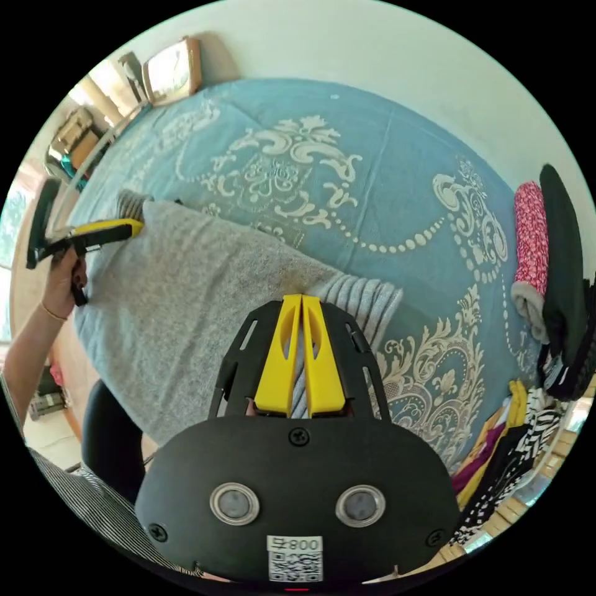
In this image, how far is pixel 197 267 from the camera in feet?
0.643

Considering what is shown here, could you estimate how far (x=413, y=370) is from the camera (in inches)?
7.88

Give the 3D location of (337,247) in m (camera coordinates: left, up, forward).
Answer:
(-0.050, 0.074, 0.222)

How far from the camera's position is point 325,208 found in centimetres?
22.8

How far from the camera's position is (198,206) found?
0.236m

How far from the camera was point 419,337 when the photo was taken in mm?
203

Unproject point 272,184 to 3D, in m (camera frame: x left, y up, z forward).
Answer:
(0.043, 0.186, 0.234)

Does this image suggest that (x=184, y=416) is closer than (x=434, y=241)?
Yes

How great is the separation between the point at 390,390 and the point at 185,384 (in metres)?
0.265

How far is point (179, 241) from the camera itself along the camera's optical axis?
20.2cm

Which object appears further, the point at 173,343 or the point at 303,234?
the point at 303,234

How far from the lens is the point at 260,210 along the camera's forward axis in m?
0.231

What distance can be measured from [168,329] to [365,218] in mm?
306

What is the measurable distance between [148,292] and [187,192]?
0.194 meters

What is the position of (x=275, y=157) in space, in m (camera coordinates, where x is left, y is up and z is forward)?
(0.041, 0.251, 0.238)

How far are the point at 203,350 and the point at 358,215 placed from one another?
0.886ft

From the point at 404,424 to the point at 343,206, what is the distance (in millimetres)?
338

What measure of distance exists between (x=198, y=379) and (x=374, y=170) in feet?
1.320

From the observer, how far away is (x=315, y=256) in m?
0.222

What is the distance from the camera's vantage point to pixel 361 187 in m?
0.227

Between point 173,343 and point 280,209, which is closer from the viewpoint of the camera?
point 173,343
